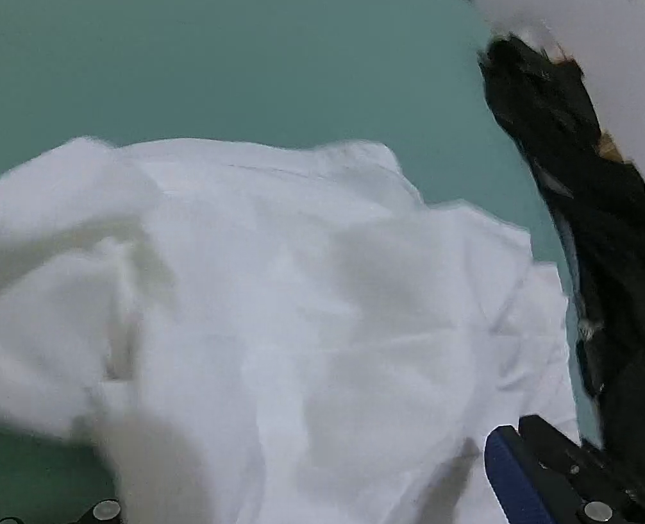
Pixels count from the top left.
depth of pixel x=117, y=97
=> approximately 12.9 cm
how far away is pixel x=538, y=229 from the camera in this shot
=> approximately 39.4 cm
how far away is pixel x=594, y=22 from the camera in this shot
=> approximately 154.1 cm
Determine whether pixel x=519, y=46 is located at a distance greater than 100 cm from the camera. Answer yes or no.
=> no
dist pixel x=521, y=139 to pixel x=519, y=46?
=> approximately 23.2 cm
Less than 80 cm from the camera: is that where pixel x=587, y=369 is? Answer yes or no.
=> yes
